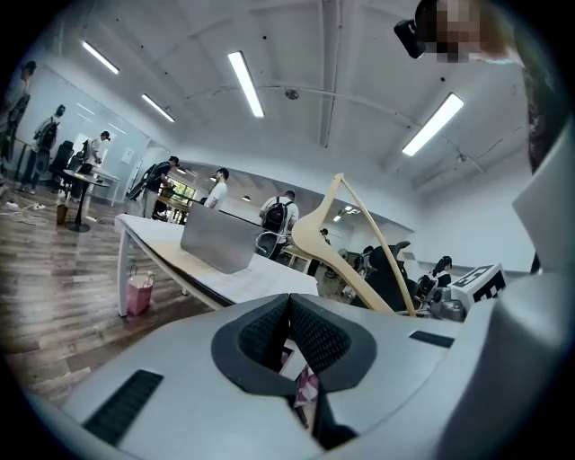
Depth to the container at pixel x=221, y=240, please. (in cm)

60.6 cm

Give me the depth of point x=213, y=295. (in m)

0.414 m

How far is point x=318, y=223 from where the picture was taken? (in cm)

26.3 cm

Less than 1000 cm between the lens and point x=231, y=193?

Yes

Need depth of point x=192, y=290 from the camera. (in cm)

43.9 cm

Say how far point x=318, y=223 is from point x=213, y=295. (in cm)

42.9 cm

